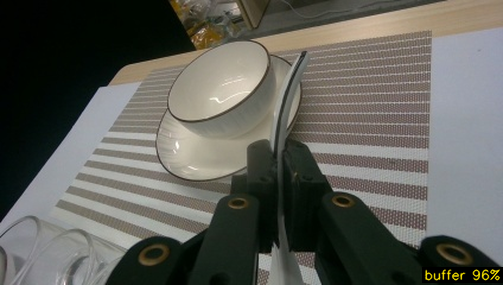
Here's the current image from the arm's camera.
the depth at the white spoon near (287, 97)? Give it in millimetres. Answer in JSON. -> {"result_mm": 110}
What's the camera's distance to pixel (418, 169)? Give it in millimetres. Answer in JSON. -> {"result_mm": 203}
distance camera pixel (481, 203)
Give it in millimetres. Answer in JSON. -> {"result_mm": 174}
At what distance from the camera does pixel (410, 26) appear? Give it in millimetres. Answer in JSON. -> {"result_mm": 323}
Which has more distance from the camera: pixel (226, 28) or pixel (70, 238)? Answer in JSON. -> {"result": "pixel (226, 28)"}
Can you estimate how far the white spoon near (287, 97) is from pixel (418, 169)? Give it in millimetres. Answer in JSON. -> {"result_mm": 155}
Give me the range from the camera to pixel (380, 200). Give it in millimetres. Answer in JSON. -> {"result_mm": 202}
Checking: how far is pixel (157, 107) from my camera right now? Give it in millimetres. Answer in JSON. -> {"result_mm": 416}
